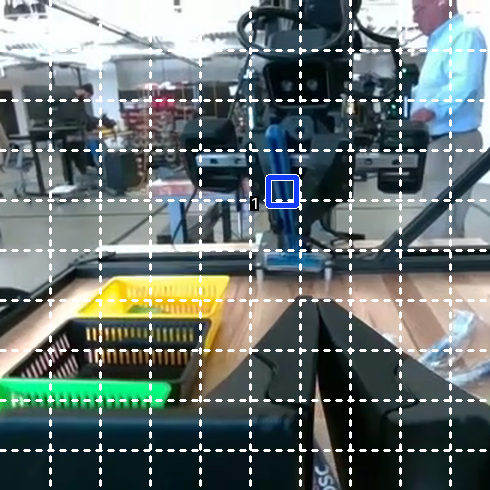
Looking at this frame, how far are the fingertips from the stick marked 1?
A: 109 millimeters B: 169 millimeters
B

